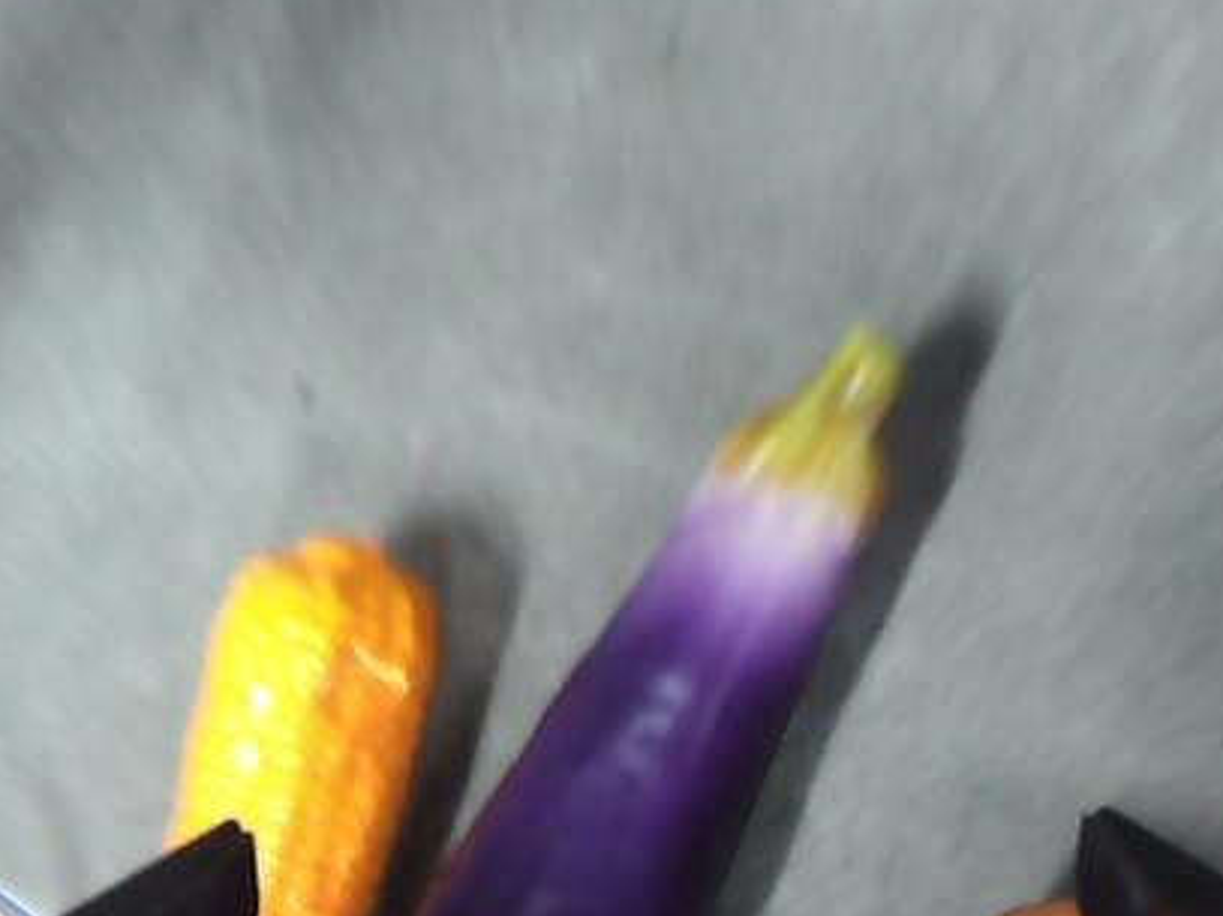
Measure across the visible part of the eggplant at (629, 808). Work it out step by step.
Physical size ≈ 4.1 cm
Endpoints: (521, 756), (732, 858)
Apparent size = √((732 - 521)² + (858 - 756)²) = 234 px
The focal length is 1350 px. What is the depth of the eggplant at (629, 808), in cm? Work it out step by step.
Depth = focal length · physical size / apparent size = 1350 · 4.1 / 234 = 23.7 cm
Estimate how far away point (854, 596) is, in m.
0.264
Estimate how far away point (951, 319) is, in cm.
26.2
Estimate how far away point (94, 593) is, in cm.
36.3
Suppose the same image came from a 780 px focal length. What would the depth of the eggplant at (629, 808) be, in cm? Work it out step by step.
Depth = focal length · physical size / apparent size = 780 · 4.1 / 234 = 13.7 cm
